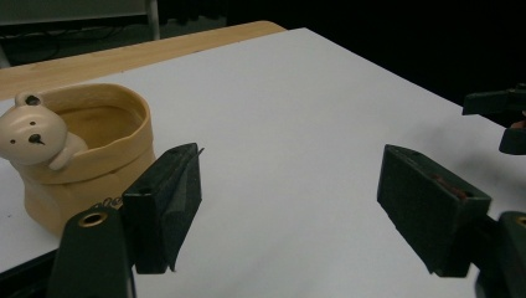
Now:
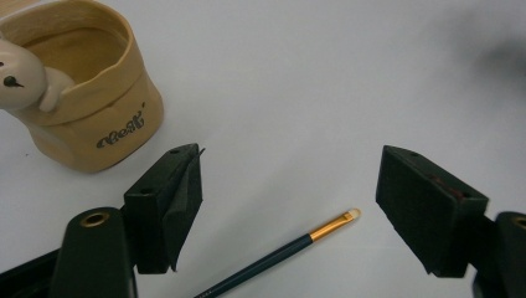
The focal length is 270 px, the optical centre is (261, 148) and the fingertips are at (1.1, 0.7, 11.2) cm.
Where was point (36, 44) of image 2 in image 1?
[62, 114]
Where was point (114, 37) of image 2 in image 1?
[132, 116]
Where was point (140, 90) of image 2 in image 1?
[144, 162]
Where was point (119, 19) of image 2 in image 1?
[141, 101]
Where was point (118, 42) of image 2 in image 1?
[134, 120]
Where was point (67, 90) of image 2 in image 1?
[80, 152]
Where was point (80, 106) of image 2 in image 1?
[86, 168]
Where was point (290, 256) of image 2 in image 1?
out of view
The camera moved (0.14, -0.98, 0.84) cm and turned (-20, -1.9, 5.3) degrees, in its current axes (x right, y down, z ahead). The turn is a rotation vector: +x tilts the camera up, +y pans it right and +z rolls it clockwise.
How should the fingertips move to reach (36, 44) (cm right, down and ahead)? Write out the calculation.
In image 1: (62, 114)
Lens distortion: small
With the camera's turn undone = (62, 114) rotated by (20, 1.9, -5.3) degrees = (50, 33)
Parallax in x = 50 - 36 = 14 px
Pixels from centre = 50 - 261 = -211 px
Depth = (focal length * move right - pixels from centre * move ahead) / parallax = (270 * 0.14 - (-211) * 0.84) / 14 = (37.8 - (-177.24)) / 14 = 215.04 / 14 = 15.4 cm
Right of the camera ~ -13.0 cm
Down from the camera ~ -6.0 cm
From the fingertips = (right, down, depth) - fingertips = (-13.0, -6.0, 15.4) - (1.1, 0.7, 11.2) = (-14.1, -6.7, 4.2) cm
Is that point where the fingertips would close? no
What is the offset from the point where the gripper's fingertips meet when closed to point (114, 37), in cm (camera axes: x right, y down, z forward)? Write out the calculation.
In image 1: (132, 116)
Lens distortion: small
With the camera's turn undone = (132, 116) rotated by (20, 1.9, -5.3) degrees = (123, 27)
Parallax in y = 27 - 37 = -10 px
Pixels from centre = 27 - 148 = -121 px
Depth = (focal length * move down - pixels from centre * move ahead) / parallax = (270 * (-0.98) - (-121) * 0.84) / (-10) = (-264.6 - (-101.64)) / (-10) = -162.96 / (-10) = 16.3 cm
Right of the camera ~ -9.0 cm
Down from the camera ~ -6.8 cm
From the fingertips = (right, down, depth) - fingertips = (-9.0, -6.8, 16.3) - (1.1, 0.7, 11.2) = (-10.1, -7.5, 5.1) cm
Is that point where the fingertips would close? no
